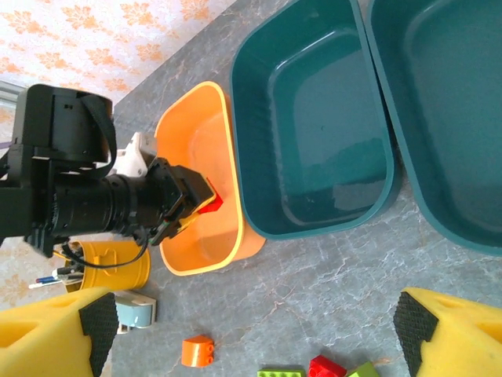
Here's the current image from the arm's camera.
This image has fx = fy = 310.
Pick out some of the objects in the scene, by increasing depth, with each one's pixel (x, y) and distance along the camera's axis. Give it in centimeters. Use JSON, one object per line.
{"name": "teal plastic bin", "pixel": [438, 63], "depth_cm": 27.7}
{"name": "teal plastic bin", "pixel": [315, 155], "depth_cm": 35.4}
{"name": "orange toy block", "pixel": [198, 351], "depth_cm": 41.7}
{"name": "orange plastic bin", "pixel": [194, 133], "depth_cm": 50.0}
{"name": "light blue plastic object", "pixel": [134, 309], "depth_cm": 50.1}
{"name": "pen", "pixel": [68, 270], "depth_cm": 51.5}

